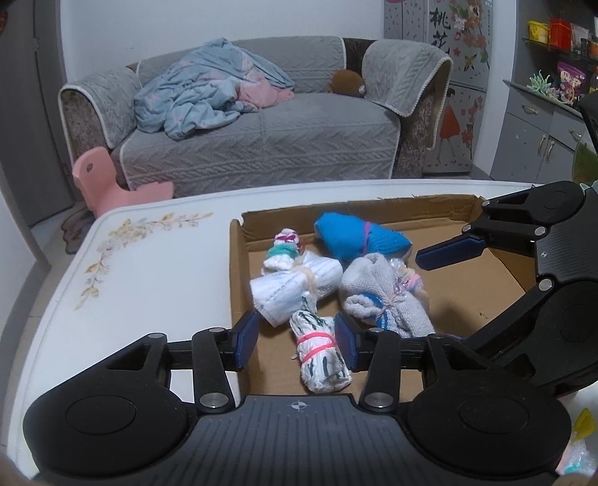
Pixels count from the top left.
Given 18 inches, is the white table at (142,284) nearer the camera than that? Reply YES or NO.
YES.
Where in the image can you see the shallow cardboard box?
(236,284)
